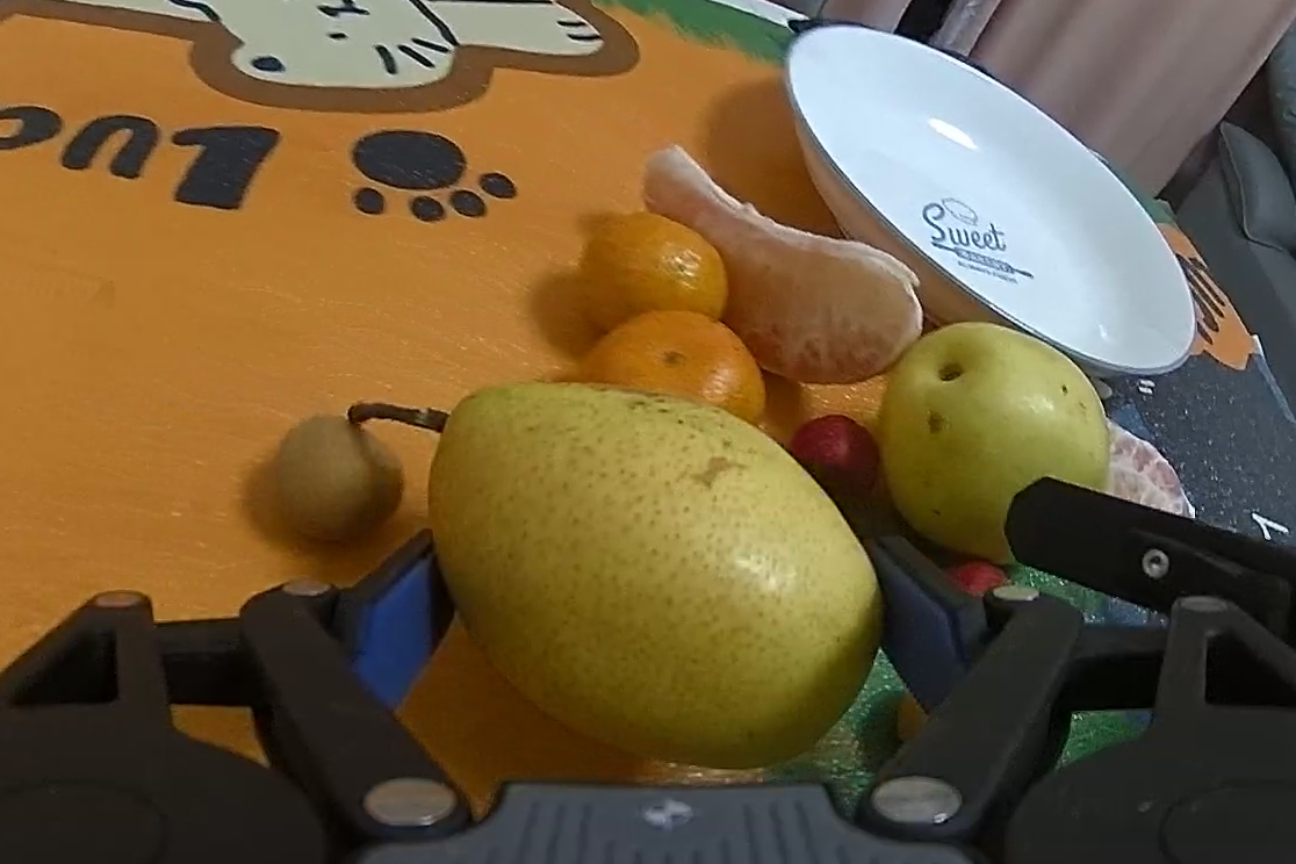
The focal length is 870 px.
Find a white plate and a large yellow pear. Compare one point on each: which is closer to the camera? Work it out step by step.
White plate: pixel (993, 203), depth: about 38.5 cm
Large yellow pear: pixel (654, 569), depth: about 11.0 cm
Comparison: 11.0 < 38.5
Answer: large yellow pear
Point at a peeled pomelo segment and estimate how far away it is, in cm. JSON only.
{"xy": [790, 279], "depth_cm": 23.1}
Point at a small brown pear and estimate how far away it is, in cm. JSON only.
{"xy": [335, 476], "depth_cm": 16.7}
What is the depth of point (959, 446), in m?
0.20
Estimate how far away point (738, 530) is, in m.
0.11
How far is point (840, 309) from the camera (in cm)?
22.5
